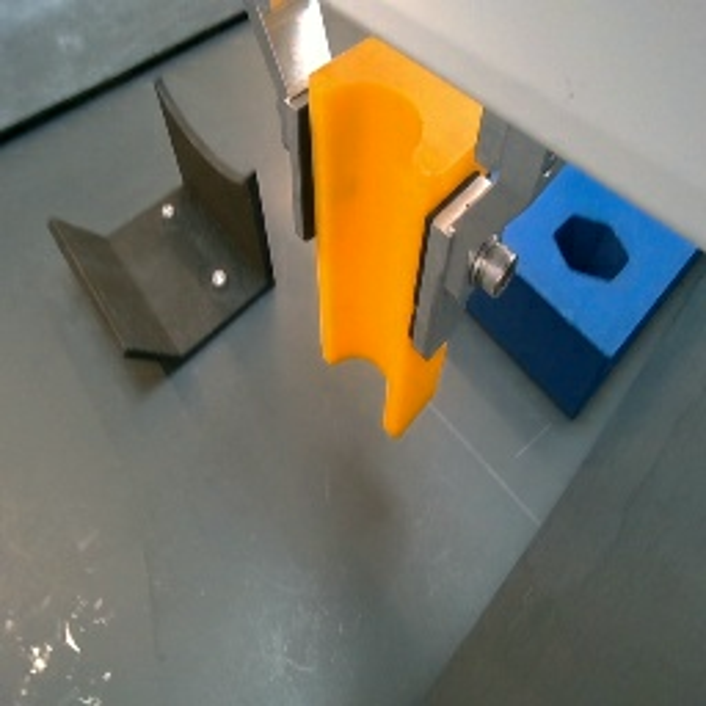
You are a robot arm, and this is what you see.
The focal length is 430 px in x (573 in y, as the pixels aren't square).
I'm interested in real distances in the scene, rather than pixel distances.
| point (379, 563) to point (610, 321) dist | 159 millimeters |
| point (500, 86) depth | 74 millimeters |
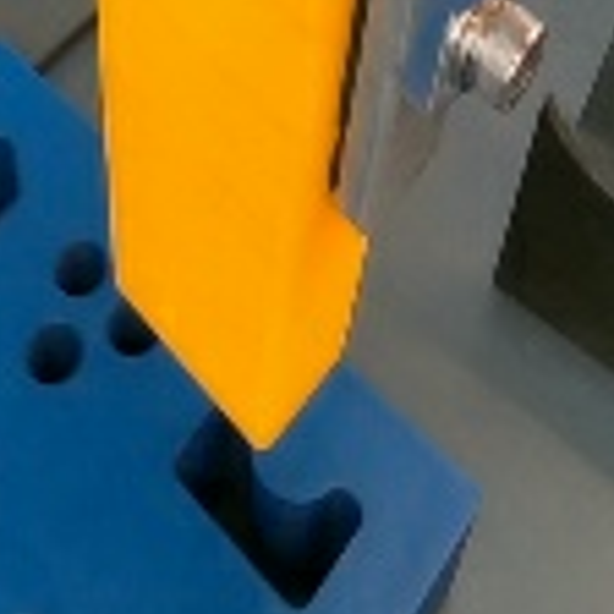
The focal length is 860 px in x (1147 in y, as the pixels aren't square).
| point (79, 326) to point (567, 90) dist | 251 millimeters |
| point (391, 260) depth | 358 millimeters |
